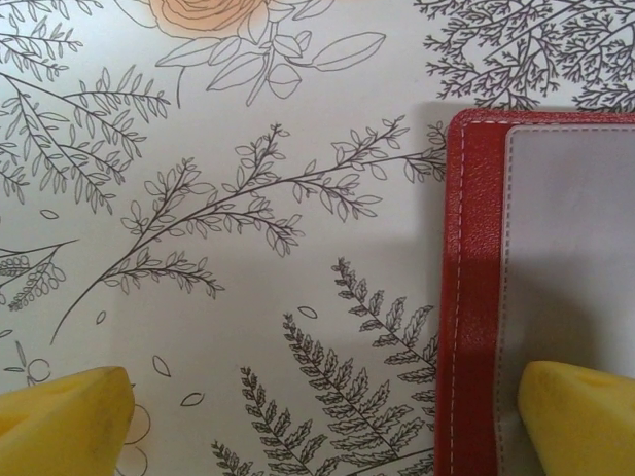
(1) what is distance of point (155, 374) to the camera
(in cm) Number only.
Solution: 10.8
(2) In this picture, how far from the camera is point (500, 466), in cm? Number only.
Solution: 9.5
(3) At what distance from the camera does point (322, 367) appear, in cm? Number only.
Solution: 10.3
(4) Which is nearer in depth, point (89, 463) or point (26, 295)?
Solution: point (89, 463)
(5) Please tell me the depth of point (298, 53) as seen from the camera. (in cm) Number only.
Solution: 10.9
